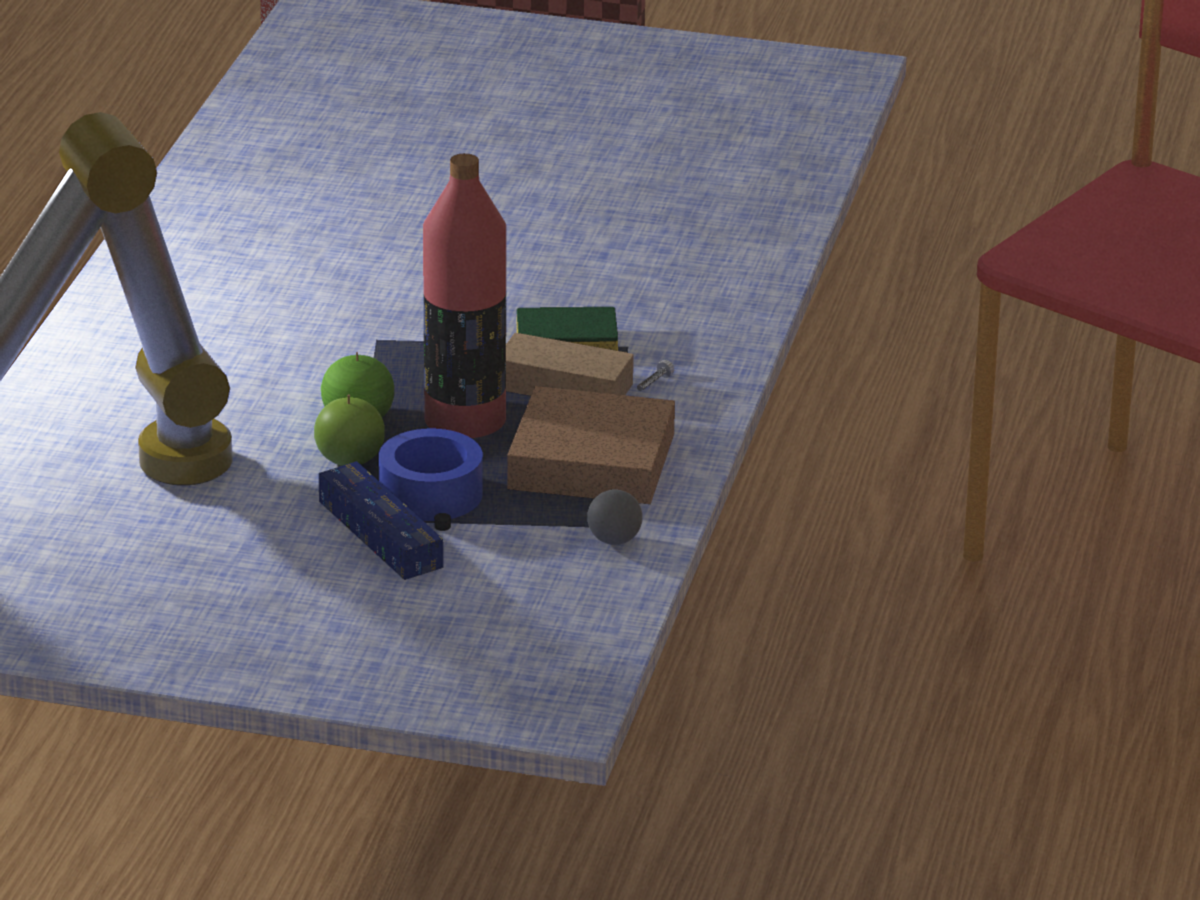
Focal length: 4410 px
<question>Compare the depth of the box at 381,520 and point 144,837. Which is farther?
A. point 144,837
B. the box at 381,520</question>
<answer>A. point 144,837</answer>
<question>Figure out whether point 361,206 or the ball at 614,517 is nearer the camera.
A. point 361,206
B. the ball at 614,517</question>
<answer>B. the ball at 614,517</answer>
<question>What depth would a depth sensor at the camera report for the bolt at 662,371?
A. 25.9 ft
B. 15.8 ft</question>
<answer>B. 15.8 ft</answer>
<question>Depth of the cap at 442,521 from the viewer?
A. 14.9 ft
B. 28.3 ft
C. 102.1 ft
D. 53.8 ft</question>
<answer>A. 14.9 ft</answer>
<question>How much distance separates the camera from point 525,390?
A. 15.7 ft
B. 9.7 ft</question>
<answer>A. 15.7 ft</answer>
